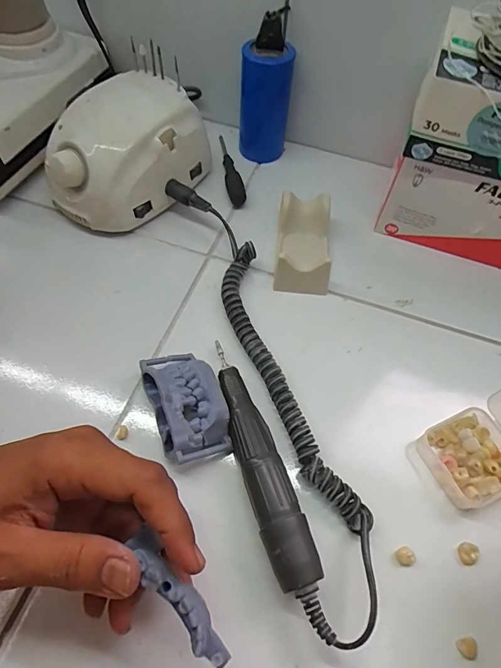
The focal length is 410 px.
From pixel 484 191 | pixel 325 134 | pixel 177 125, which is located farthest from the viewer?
pixel 325 134

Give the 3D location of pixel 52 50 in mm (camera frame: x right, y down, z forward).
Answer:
(-177, -254, 364)

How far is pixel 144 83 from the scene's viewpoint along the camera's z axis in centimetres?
36.2

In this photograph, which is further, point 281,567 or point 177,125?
point 177,125

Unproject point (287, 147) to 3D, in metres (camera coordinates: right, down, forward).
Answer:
(0.041, -0.205, 0.447)

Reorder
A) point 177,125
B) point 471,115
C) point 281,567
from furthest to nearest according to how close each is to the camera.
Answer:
1. point 177,125
2. point 471,115
3. point 281,567

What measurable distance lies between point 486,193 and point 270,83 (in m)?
0.217

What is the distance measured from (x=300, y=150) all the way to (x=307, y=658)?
0.446 meters

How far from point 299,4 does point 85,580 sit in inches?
17.06

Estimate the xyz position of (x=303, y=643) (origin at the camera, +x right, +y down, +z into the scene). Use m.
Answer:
(0.030, 0.176, 0.231)

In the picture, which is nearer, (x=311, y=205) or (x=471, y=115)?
(x=471, y=115)

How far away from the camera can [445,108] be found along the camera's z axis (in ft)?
0.921

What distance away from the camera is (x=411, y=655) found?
0.231 meters

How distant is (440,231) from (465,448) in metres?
0.193

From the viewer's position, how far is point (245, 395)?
287mm

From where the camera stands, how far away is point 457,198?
0.335 metres

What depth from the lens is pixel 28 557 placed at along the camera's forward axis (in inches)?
7.27

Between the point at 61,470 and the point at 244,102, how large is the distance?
365 mm

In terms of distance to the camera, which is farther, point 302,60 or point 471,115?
point 302,60

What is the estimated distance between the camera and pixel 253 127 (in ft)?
1.355

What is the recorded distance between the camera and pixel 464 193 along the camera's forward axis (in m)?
0.329

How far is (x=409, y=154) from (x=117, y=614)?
359mm

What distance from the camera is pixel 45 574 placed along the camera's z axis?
0.601ft
